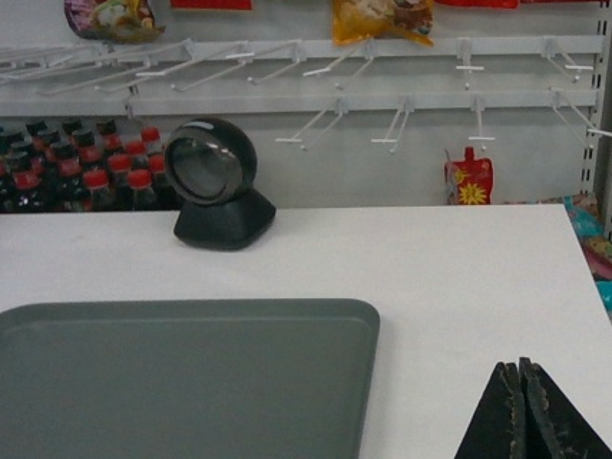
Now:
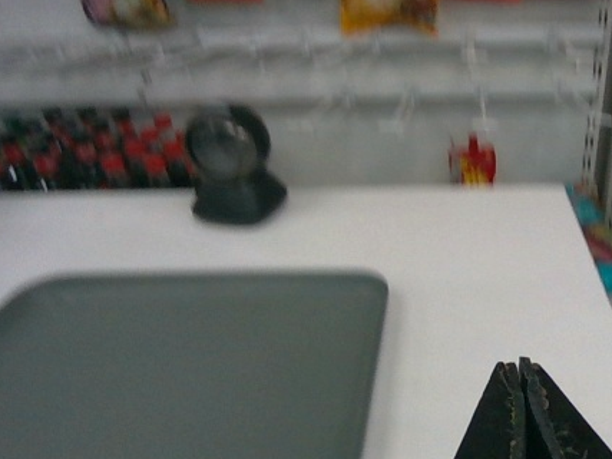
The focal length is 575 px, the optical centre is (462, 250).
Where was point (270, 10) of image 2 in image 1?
[260, 20]
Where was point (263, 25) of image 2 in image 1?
[252, 35]
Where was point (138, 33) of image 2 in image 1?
[123, 44]
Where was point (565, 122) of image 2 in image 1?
[563, 133]
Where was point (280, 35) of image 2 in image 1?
[270, 45]
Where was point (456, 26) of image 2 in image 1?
[451, 36]
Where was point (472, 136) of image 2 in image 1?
[468, 149]
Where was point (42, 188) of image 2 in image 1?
[23, 206]
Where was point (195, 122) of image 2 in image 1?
[177, 141]
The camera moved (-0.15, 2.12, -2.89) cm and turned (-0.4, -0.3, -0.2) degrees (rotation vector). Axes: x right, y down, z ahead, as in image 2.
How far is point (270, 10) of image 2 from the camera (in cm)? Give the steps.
Match in image 1: (260, 20)
Lens distortion: small
With the camera's turn undone = (260, 20) rotated by (0.4, 0.3, 0.2) degrees = (264, 15)
Parallax in x = 264 − 270 = -6 px, too small to triangulate
Depth by eye ≈ 102.2 cm
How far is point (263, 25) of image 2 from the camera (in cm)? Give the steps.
Match in image 1: (252, 35)
Lens distortion: small
With the camera's turn undone = (252, 35) rotated by (0.4, 0.3, 0.2) degrees = (256, 30)
Parallax in x = 256 − 263 = -7 px, too small to triangulate
Depth by eye ≈ 103.5 cm
